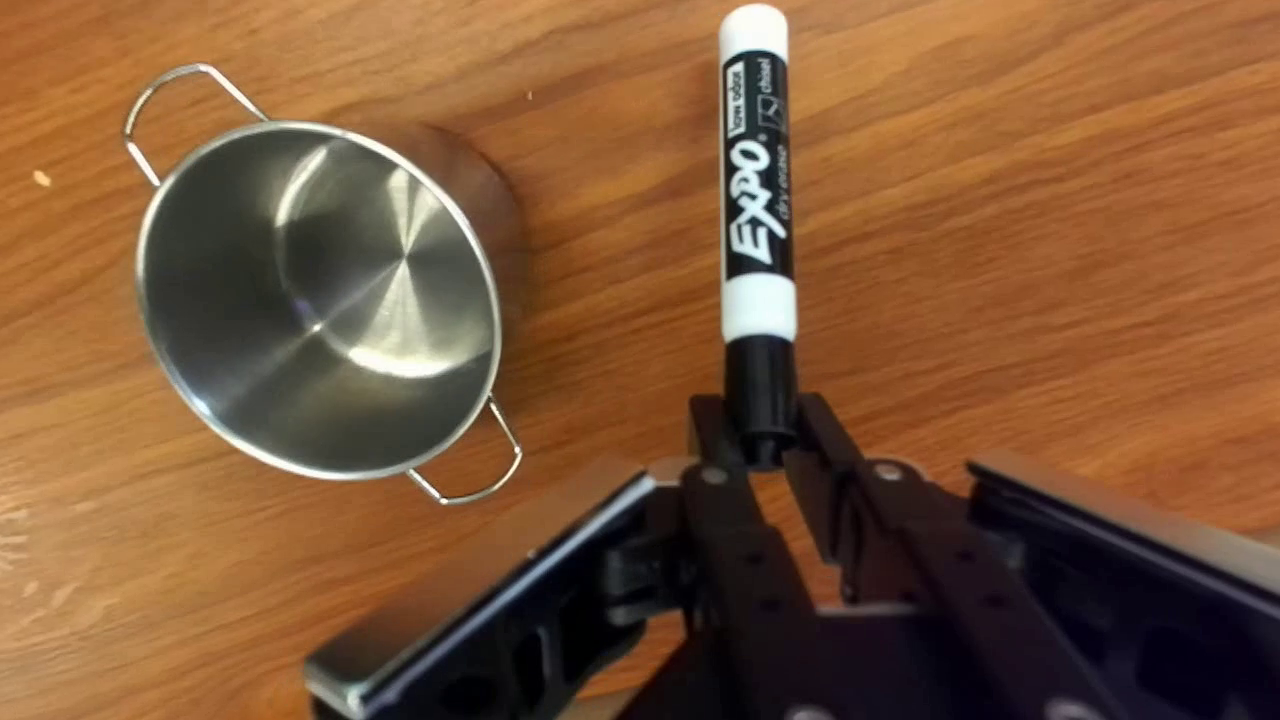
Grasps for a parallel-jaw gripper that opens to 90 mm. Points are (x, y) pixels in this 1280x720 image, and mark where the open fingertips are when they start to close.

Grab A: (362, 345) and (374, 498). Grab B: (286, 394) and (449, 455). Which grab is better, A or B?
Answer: A

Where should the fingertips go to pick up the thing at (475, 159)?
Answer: [[273, 25], [331, 228]]

